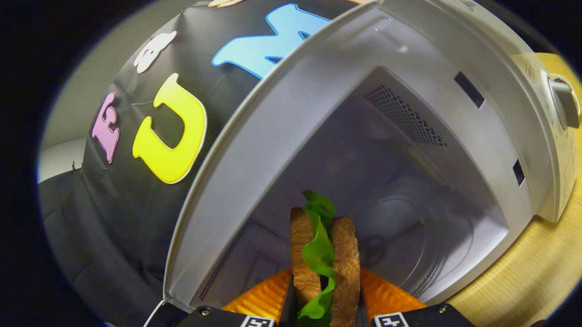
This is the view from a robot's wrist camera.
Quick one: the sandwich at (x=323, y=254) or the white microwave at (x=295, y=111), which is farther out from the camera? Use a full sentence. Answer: Measured from the camera, the farther of the white microwave at (x=295, y=111) and the sandwich at (x=323, y=254) is the sandwich.
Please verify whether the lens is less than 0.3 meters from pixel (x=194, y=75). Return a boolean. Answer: False
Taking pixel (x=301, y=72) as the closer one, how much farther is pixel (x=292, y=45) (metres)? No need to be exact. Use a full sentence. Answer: The depth of pixel (x=292, y=45) exceeds that of pixel (x=301, y=72) by 0.34 meters.
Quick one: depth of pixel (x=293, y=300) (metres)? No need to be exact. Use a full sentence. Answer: The z-distance from the camera to pixel (x=293, y=300) is 0.08 meters.
